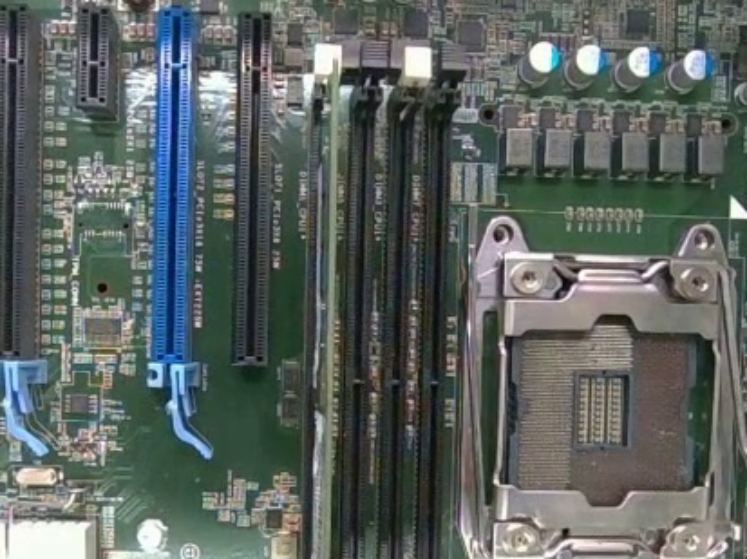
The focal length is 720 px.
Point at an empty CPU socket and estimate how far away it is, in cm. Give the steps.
Location: (603, 404)
Endpoints: (465, 406), (731, 406)
Span in pixels = 731 − 465 = 266 px
Physical span ≈ 7.4 cm
Depth = focal length × physical span ÷ span in pixels = 720 × 7.4 ÷ 266 = 20.0 cm
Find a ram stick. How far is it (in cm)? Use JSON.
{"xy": [328, 319], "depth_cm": 16.1}
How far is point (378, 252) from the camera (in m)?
0.191
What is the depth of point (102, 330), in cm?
19.0
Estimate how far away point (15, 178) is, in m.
0.182
